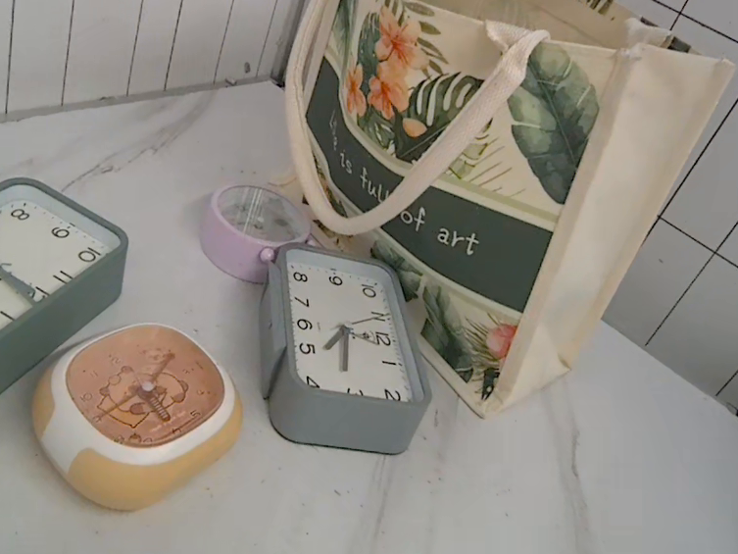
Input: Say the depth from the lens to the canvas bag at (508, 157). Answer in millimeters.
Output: 427
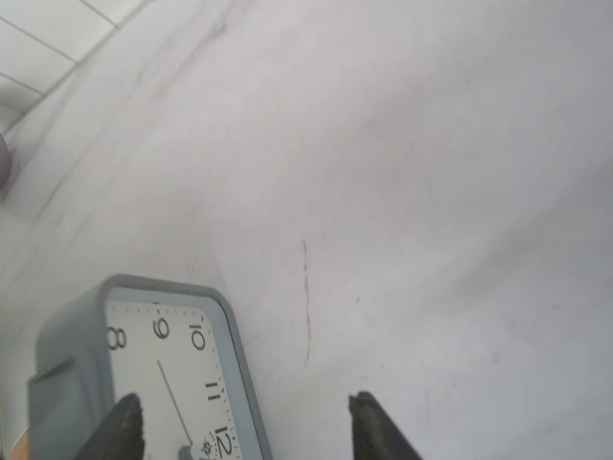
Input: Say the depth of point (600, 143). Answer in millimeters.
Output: 167
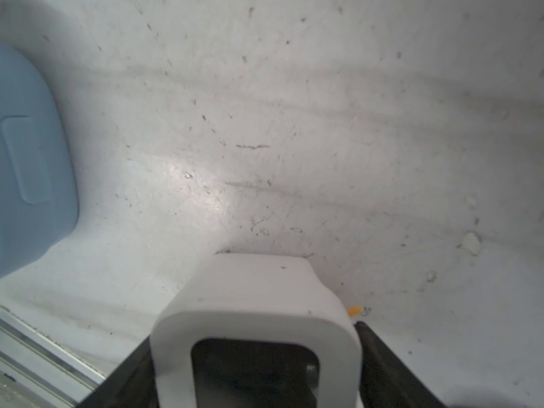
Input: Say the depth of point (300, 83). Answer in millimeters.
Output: 83
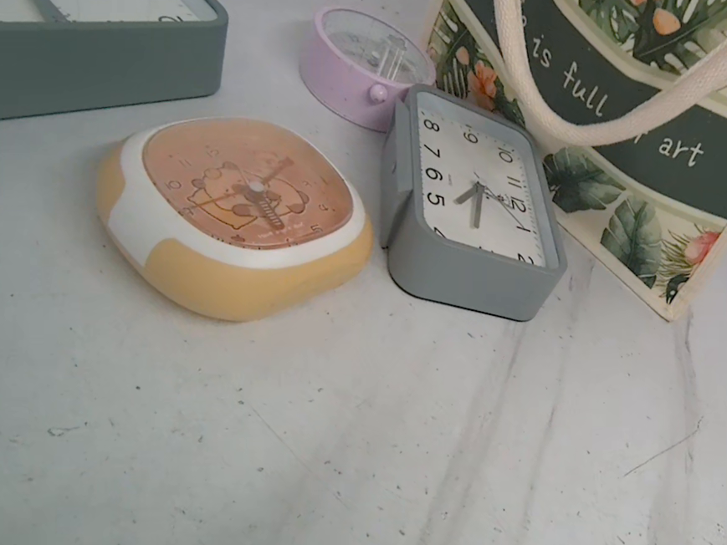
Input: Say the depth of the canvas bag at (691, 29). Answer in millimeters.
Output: 288
